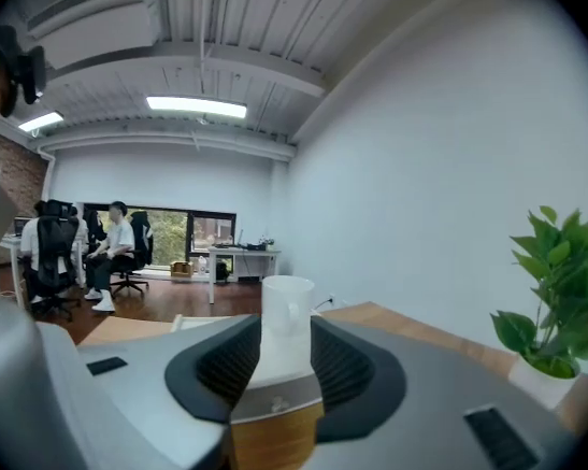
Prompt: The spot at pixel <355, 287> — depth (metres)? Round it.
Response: 1.3

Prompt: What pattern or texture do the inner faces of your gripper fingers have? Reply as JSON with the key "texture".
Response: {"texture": "ridged"}

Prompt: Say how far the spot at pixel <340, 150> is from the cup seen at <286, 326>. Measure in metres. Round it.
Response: 1.8

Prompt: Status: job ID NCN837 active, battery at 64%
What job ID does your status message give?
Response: NCN837

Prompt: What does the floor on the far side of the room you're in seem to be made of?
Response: It seems to be made of wood.

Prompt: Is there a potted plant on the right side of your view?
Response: Yes, there is.

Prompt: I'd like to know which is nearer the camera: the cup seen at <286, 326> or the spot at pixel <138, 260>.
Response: cup seen at <286, 326>

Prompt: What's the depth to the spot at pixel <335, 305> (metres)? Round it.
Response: 1.5

